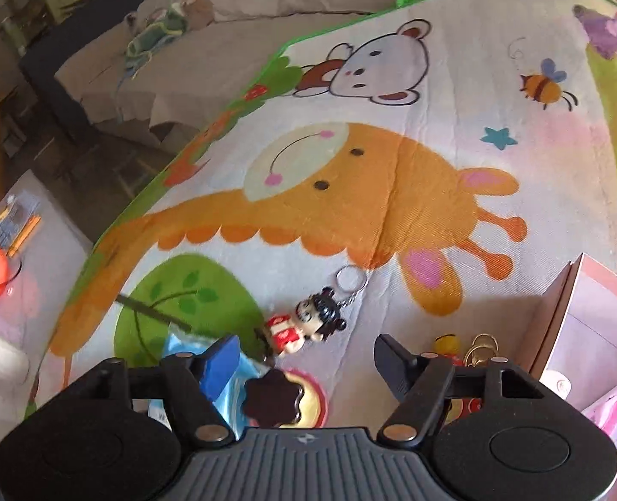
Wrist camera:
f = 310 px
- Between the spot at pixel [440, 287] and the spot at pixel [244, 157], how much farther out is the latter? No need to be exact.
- 147 millimeters
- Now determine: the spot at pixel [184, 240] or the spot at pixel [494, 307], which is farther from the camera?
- the spot at pixel [184, 240]
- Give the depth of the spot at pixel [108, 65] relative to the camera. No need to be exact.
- 1392 millimeters
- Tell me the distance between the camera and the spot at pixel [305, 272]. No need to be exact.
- 258 millimeters
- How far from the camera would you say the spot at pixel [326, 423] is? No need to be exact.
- 193 millimeters
